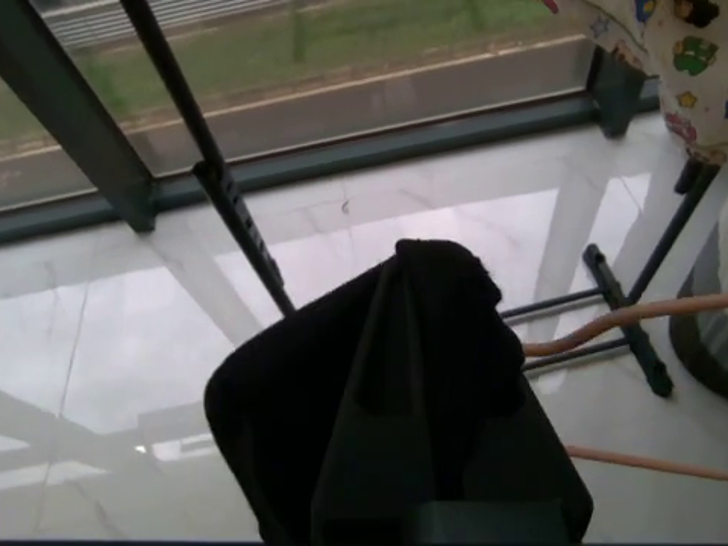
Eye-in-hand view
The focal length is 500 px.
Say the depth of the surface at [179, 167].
145.9 centimeters
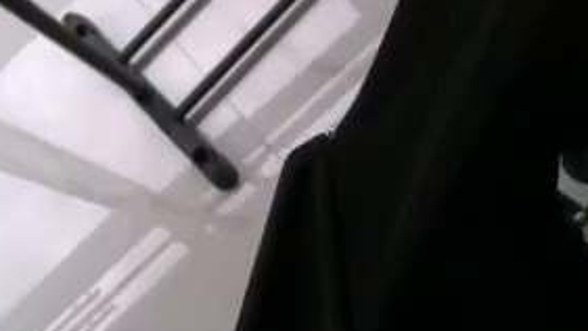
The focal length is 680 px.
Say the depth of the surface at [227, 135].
97.2 centimeters
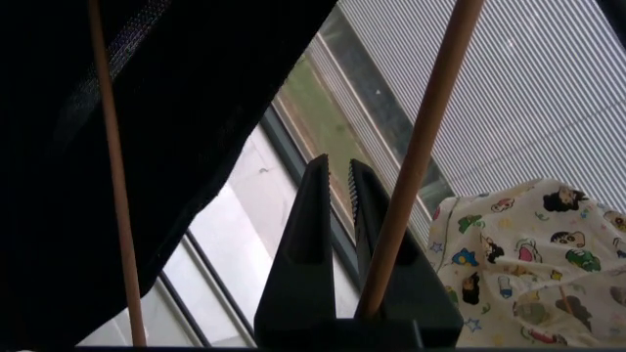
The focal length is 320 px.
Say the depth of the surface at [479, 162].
113.4 centimeters
